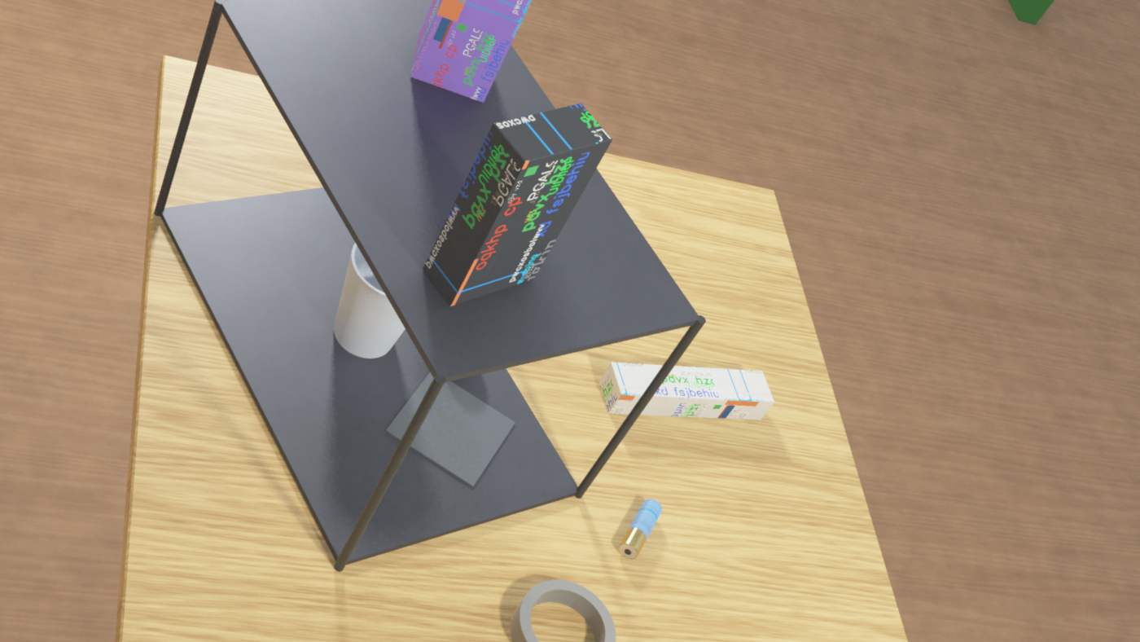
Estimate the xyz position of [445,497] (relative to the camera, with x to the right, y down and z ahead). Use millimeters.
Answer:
(-121, 172, 1465)

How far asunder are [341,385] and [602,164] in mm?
555

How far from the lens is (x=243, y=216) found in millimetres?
1599

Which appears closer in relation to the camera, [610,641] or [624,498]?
[610,641]

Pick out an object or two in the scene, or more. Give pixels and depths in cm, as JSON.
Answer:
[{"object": "battery", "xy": [640, 529], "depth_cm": 151.8}, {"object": "tile", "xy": [454, 430], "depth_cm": 152.1}]

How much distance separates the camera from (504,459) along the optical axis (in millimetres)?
1525

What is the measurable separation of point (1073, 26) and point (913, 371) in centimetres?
188.6

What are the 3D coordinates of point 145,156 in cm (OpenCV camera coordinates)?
(-76.6, -29.8, 270.8)

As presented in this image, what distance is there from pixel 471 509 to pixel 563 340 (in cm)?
28.1

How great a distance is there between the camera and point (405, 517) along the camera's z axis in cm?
143.1

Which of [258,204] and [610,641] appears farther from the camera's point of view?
[258,204]

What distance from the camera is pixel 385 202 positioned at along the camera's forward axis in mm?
1285

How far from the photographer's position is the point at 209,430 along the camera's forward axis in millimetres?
1416

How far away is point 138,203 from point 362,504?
4.544 feet

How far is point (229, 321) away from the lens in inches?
59.06

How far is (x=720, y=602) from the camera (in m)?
1.525

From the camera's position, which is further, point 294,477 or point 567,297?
point 294,477

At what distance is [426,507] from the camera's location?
4.749ft
